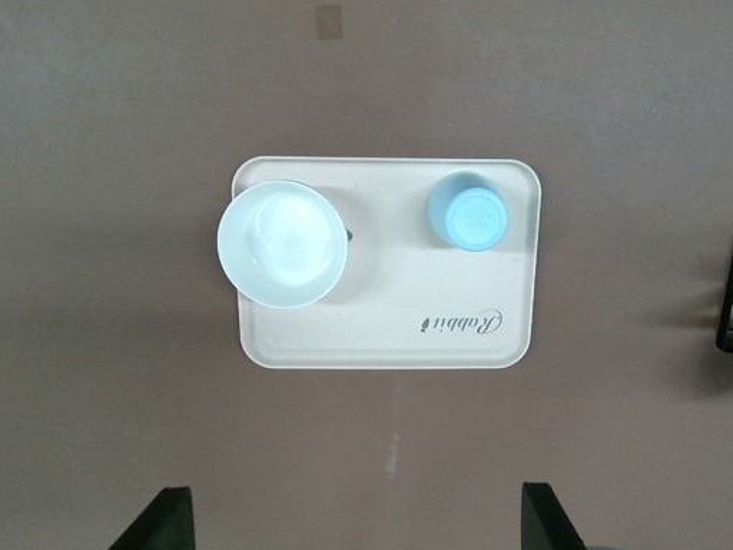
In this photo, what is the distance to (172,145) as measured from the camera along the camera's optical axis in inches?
21.83

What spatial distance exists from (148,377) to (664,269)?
1.862 ft

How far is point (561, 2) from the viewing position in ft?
1.689

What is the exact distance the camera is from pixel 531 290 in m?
0.577

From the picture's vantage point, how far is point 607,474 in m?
0.628

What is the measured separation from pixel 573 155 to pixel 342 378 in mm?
335

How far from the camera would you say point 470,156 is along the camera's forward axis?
0.550 metres

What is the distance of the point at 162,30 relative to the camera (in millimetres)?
530

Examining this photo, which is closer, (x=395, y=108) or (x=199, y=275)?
(x=395, y=108)

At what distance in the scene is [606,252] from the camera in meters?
0.569

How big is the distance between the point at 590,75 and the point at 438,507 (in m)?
0.499

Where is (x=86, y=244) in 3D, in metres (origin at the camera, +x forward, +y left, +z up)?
(0.579, 0.285, 0.031)

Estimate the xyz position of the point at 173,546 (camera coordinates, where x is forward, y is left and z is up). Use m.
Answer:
(0.138, 0.048, -0.067)

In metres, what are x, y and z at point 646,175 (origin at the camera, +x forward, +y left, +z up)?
(0.550, -0.285, 0.101)

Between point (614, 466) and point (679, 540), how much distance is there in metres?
0.138

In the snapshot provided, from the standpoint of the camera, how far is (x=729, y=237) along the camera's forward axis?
1.842ft

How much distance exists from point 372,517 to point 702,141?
54.5 centimetres

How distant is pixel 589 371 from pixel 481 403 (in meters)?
0.124

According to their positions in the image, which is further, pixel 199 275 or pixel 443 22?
pixel 199 275

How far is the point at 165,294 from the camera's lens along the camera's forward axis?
590 mm

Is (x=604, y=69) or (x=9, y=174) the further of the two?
(x=9, y=174)
